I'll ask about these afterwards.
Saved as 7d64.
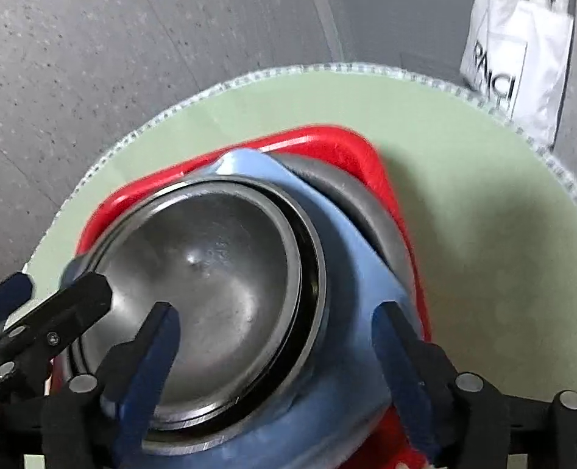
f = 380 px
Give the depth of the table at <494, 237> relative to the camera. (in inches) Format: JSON {"answer_in": 9.4}
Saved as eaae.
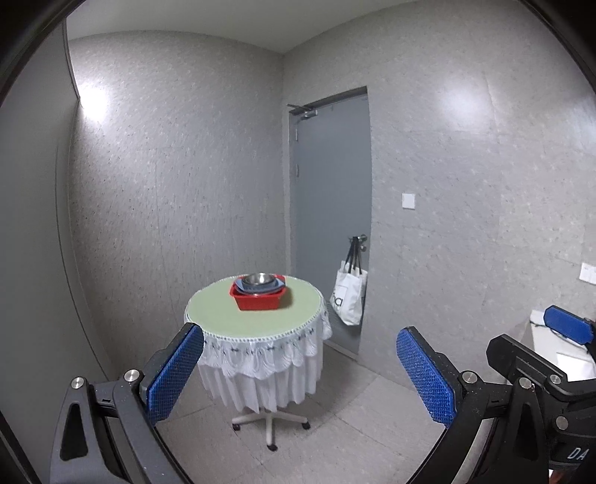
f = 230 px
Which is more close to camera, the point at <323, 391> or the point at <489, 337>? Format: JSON {"answer": "point at <489, 337>"}
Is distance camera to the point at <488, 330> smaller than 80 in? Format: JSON {"answer": true}
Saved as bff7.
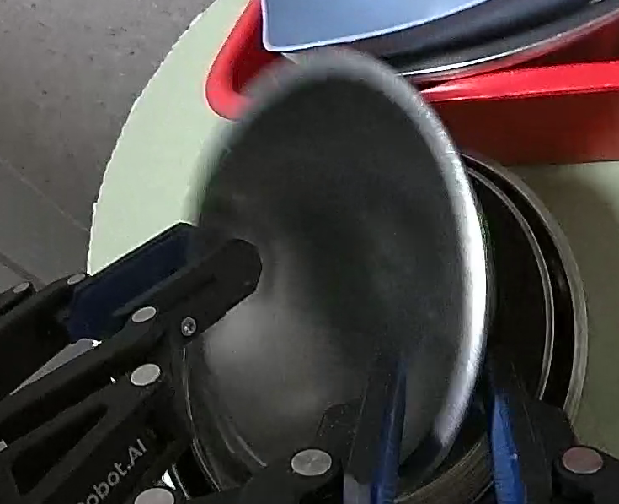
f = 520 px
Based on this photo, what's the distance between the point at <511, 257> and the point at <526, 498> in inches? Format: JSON {"answer_in": 2.8}
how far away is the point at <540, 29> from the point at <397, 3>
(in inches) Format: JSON {"answer_in": 4.2}
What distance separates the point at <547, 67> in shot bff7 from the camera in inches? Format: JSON {"answer_in": 5.0}
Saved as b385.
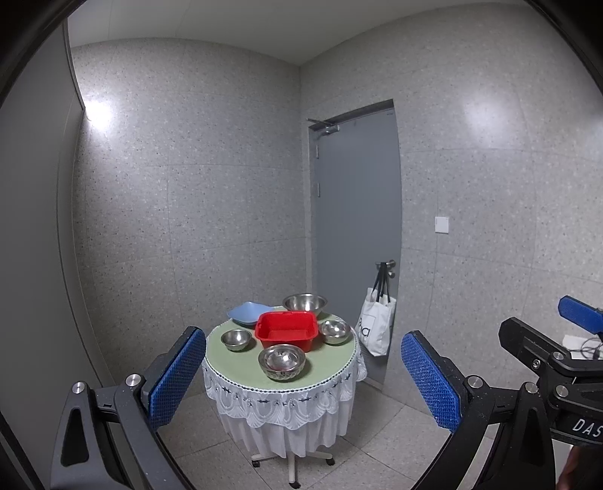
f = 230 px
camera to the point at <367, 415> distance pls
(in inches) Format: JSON {"answer_in": 48.0}
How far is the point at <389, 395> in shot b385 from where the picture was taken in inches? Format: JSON {"answer_in": 54.8}
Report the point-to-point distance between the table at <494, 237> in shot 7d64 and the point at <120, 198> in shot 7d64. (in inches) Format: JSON {"answer_in": 11.5}
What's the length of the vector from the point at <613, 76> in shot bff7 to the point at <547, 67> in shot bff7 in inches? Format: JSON {"answer_in": 0.8}
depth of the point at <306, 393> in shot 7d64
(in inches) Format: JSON {"answer_in": 5.5}
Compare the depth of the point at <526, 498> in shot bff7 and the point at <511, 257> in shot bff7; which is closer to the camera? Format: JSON {"answer": "point at <526, 498> in shot bff7"}
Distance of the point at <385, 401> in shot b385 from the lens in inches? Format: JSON {"answer_in": 52.6}
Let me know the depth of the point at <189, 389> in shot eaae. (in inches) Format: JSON {"answer_in": 51.6}
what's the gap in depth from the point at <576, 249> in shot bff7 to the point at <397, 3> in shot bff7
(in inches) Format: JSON {"answer_in": 1.9}
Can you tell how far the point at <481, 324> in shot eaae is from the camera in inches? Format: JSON {"answer_in": 38.1}
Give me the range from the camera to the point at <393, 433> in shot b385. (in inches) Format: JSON {"answer_in": 41.0}
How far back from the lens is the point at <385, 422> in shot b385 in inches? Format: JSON {"answer_in": 45.0}
